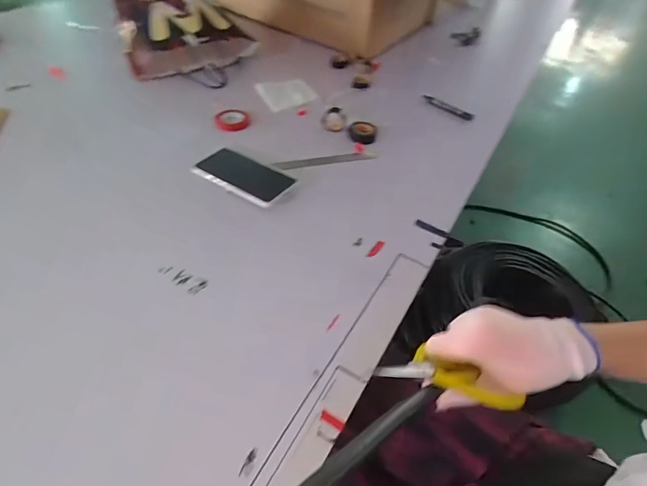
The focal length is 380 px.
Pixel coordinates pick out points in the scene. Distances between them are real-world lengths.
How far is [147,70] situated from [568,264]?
1.819 meters

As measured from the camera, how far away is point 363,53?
1.280 metres

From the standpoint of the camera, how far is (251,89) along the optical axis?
79.0cm

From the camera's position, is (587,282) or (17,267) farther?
(587,282)

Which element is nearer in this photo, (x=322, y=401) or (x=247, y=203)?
(x=322, y=401)

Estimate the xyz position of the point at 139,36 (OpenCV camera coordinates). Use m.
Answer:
(-0.382, -0.426, 0.796)

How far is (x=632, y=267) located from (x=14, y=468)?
2374 mm

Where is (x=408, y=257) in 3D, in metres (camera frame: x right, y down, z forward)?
(0.117, 0.019, 0.525)

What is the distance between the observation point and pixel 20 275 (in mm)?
457

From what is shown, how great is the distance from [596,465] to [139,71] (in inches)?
39.02

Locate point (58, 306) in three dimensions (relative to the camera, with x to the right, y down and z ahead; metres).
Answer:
(-0.328, 0.078, 0.476)

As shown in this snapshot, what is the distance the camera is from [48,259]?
464 mm

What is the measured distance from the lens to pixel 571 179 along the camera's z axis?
67.21 inches

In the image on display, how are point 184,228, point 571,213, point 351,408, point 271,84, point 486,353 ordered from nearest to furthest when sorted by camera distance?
point 486,353, point 351,408, point 184,228, point 271,84, point 571,213

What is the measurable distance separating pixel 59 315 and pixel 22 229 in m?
0.111

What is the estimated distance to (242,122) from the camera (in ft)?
2.318

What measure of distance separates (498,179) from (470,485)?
1436mm

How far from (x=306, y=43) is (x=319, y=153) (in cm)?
46.2

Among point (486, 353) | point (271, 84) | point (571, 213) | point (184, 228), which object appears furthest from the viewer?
point (571, 213)

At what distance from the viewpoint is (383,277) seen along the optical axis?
50.6 centimetres

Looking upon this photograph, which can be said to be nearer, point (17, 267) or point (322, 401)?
point (322, 401)

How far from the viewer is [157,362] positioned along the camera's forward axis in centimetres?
52.0

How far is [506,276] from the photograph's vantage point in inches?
47.44
